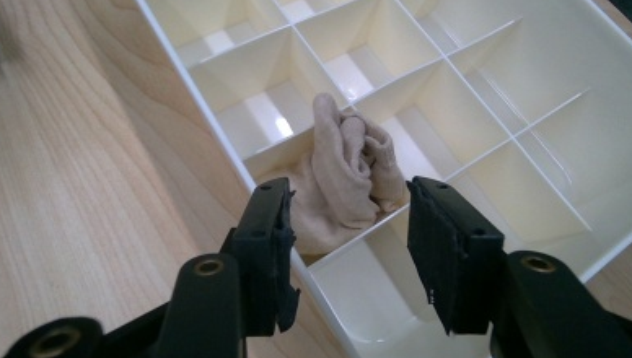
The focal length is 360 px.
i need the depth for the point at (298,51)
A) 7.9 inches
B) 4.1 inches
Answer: A
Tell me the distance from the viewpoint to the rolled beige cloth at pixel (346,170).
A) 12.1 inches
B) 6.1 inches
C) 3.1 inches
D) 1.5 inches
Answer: B
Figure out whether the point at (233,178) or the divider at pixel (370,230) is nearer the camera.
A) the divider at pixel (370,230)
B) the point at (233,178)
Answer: A
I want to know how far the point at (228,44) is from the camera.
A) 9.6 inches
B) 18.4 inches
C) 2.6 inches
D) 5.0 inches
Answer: A
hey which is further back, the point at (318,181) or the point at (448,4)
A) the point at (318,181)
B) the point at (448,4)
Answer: B
